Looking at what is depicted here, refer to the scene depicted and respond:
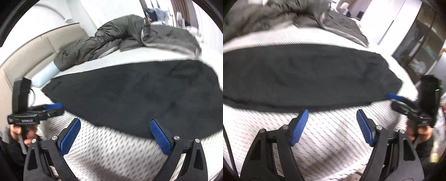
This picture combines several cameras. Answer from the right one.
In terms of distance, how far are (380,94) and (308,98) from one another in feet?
0.796

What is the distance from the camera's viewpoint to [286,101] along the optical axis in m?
0.164

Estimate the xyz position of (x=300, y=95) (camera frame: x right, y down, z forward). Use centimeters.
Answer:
(-7.2, 1.2, 18.7)

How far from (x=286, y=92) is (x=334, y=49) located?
0.285m

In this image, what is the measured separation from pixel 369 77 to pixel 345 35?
445 mm

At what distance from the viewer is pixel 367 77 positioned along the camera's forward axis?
0.305 meters

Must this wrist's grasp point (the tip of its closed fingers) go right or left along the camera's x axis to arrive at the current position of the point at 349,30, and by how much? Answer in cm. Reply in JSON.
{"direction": "right", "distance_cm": 14.1}

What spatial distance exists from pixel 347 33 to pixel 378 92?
0.528 m

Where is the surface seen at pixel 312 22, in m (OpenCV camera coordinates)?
(-0.160, -0.542, 0.522)

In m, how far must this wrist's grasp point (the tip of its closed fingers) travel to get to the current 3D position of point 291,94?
0.107

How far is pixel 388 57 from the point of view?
26.90 inches

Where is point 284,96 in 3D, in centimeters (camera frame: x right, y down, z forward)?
(-10.7, 1.5, 16.9)

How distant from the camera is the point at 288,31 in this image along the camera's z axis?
1.390 ft

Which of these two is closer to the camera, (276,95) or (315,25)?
(276,95)

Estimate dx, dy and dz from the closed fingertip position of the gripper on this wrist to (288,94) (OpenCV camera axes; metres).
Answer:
(-0.100, -0.023, 0.044)

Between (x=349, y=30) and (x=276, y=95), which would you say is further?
(x=349, y=30)

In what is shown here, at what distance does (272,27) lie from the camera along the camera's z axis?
0.370 meters

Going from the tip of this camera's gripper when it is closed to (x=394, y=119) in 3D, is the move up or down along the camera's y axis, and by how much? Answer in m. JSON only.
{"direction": "down", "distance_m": 0.070}

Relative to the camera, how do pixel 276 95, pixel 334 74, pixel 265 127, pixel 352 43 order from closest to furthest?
pixel 265 127, pixel 276 95, pixel 334 74, pixel 352 43

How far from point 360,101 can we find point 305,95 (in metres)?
0.149

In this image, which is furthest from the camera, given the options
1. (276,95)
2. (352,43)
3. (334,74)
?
(352,43)

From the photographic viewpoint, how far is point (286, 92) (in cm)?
17.8

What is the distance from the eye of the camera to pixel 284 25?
0.425 meters

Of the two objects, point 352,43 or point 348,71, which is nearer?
point 348,71

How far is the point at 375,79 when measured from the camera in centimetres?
31.1

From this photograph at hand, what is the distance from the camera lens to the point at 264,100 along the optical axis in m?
0.142

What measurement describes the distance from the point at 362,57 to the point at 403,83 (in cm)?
38.7
